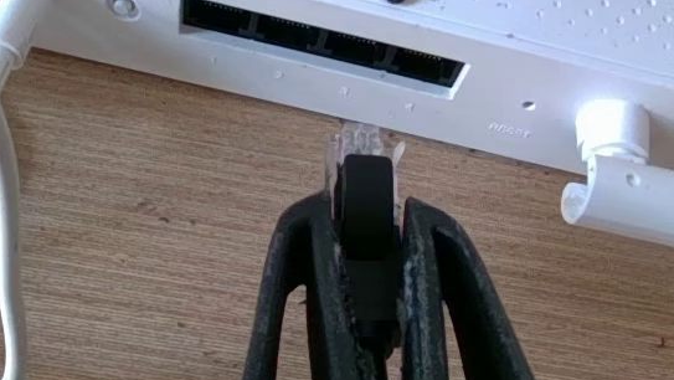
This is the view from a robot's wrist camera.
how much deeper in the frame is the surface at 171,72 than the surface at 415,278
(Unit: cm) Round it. ~7 cm
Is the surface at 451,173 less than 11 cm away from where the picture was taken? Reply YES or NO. NO
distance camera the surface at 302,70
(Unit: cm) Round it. ~16 cm
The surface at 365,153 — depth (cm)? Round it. ~13 cm
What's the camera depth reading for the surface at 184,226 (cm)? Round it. ~16 cm
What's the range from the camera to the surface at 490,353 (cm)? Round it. ~10 cm
